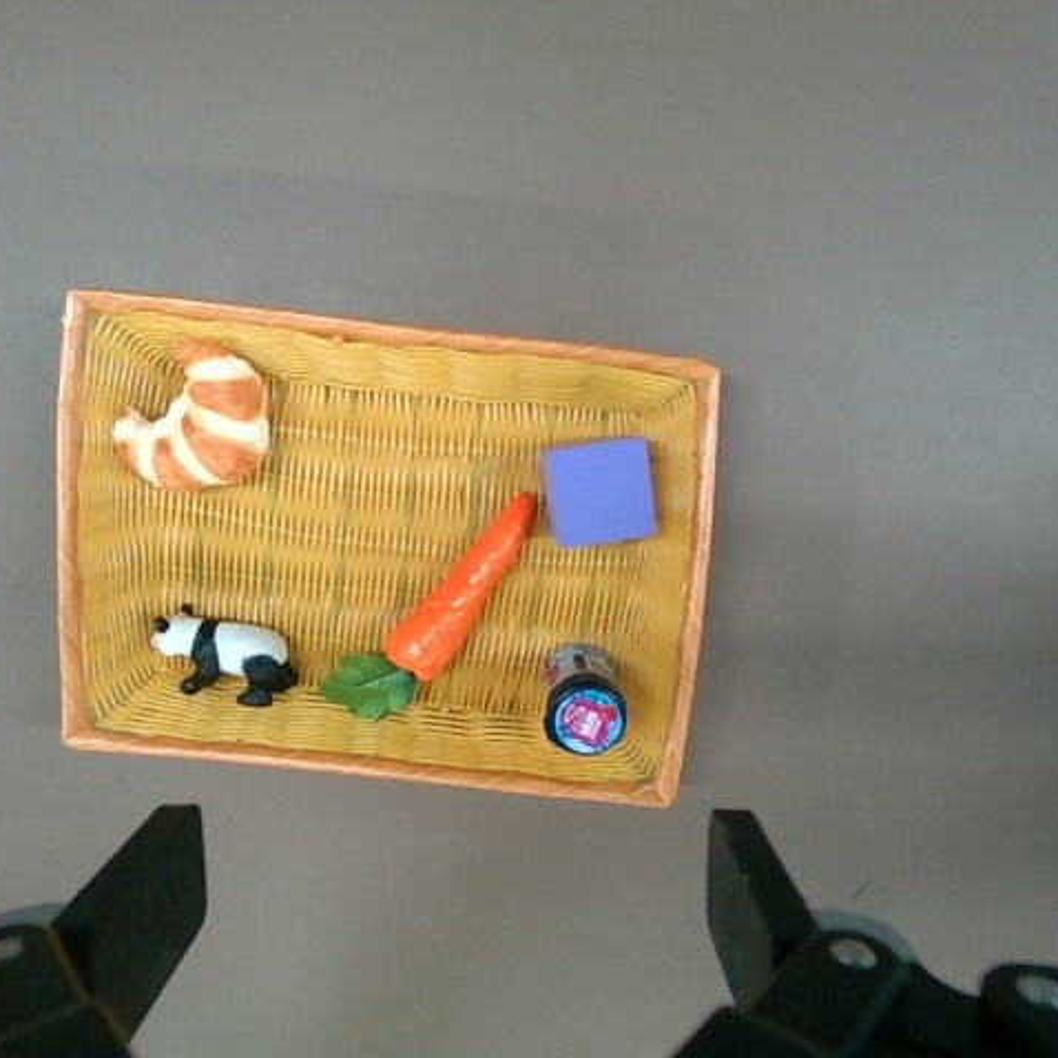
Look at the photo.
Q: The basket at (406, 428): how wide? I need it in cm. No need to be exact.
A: 28 cm
